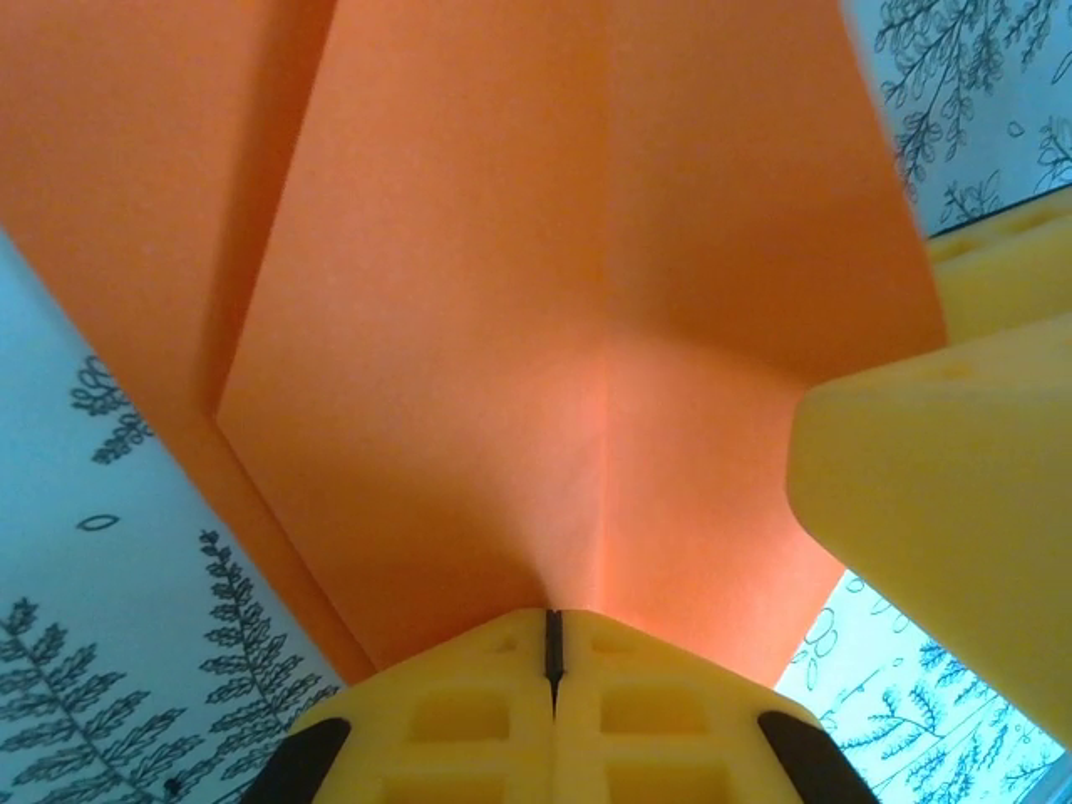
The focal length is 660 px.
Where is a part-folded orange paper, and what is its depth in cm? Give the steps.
Pixel: (474, 288)
Opposite edges: (92, 341), (940, 341)
Size in pixels = 940 - 92 = 848 px
Real size ≈ 10.6 cm
Depth = focal length * real size / size in pixels = 660 * 10.6 / 848 = 8.2 cm
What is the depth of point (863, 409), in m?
0.063
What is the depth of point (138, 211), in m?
0.060
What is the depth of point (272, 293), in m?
0.067
